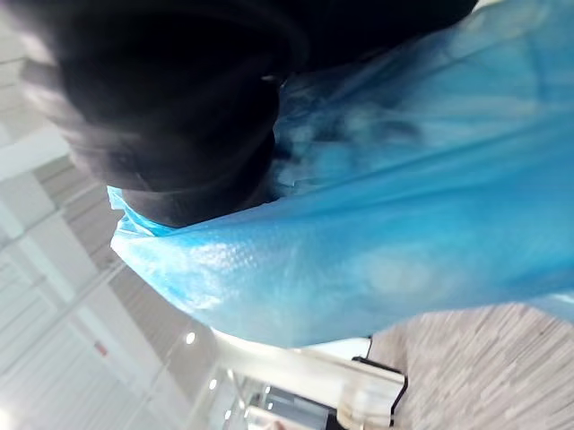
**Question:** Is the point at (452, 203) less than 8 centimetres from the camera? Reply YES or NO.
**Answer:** NO.

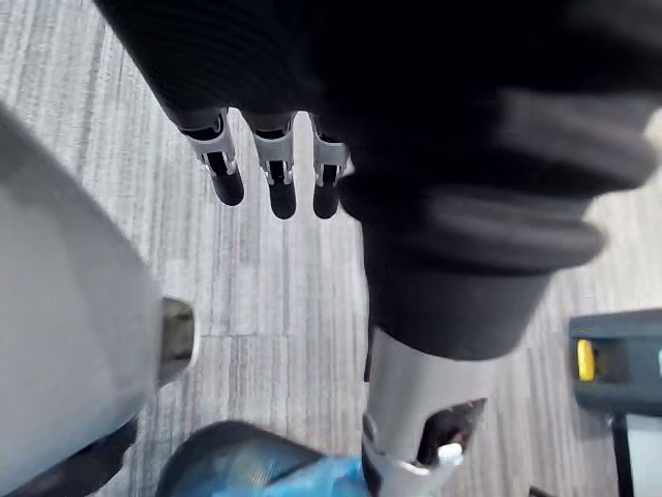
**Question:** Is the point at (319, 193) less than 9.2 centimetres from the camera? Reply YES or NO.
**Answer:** NO.

